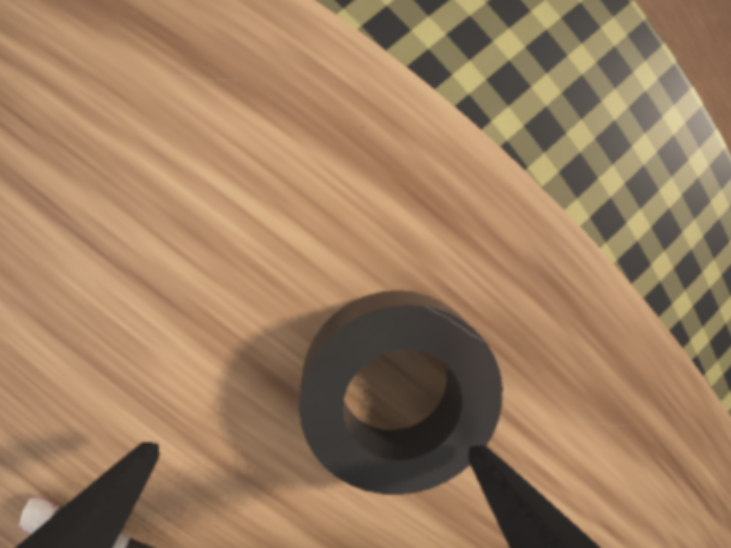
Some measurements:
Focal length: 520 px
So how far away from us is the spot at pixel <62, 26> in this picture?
The distance from the camera to the spot at pixel <62, 26> is 126 mm.

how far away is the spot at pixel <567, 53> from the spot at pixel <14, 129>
The spot at pixel <567, 53> lies at a distance from the spot at pixel <14, 129> of about 170 mm.

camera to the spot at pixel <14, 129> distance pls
Measured from the camera, the spot at pixel <14, 129> is 130 mm away.

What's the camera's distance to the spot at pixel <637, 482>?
The z-distance from the camera to the spot at pixel <637, 482> is 167 mm.

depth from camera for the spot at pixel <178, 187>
Judging by eye, the spot at pixel <178, 187> is 138 mm from the camera.

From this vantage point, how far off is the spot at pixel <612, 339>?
The spot at pixel <612, 339> is at a depth of 156 mm.

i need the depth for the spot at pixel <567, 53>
Judging by eye, the spot at pixel <567, 53> is 143 mm from the camera.

